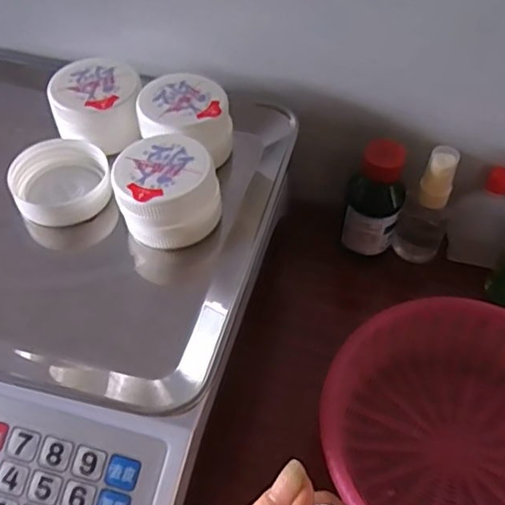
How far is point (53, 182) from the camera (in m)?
0.35
